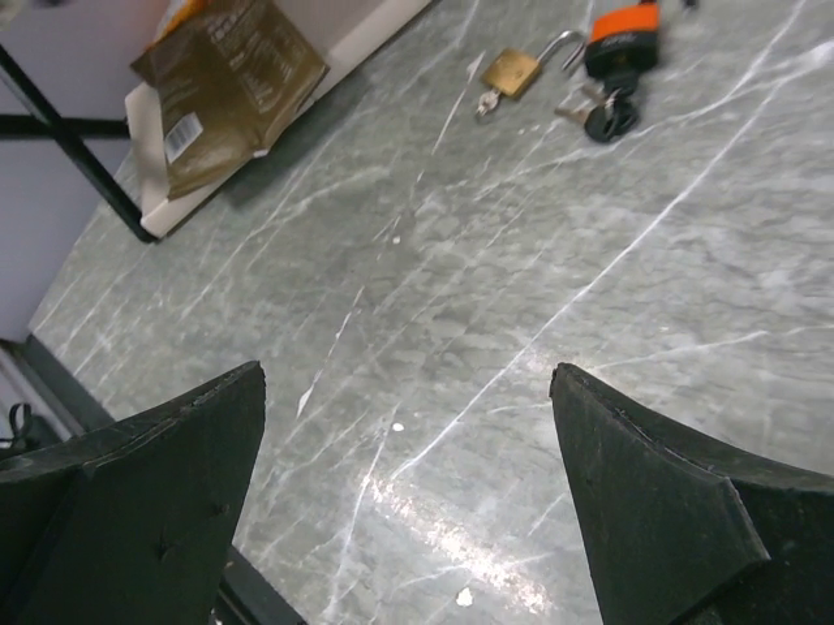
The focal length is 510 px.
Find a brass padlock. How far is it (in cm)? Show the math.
Location: (511, 74)
Opposite edges: (489, 85), (584, 35)
Size in the image = √((584 - 489)² + (85 - 35)²) = 107 px
True size ≈ 7.7 cm
Depth = focal length · true size / size in the image = 510 · 7.7 / 107 = 36.7 cm
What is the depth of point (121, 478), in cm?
7.9
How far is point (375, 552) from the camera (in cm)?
31.3
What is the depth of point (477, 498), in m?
0.294
